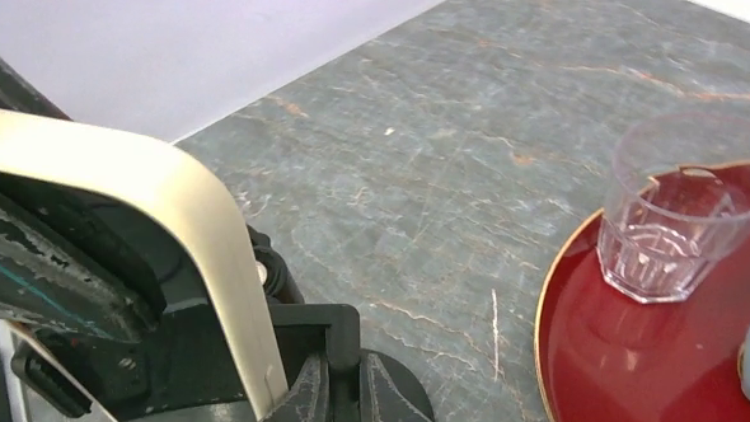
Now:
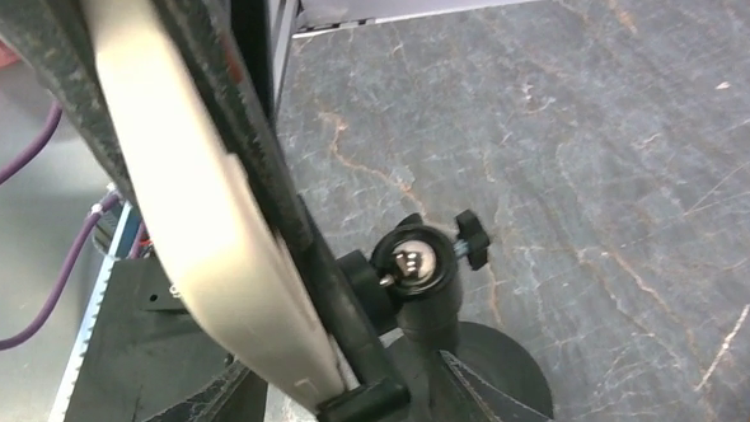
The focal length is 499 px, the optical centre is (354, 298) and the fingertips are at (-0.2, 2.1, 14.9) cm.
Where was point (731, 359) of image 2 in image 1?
[505, 339]
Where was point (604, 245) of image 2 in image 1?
[368, 298]
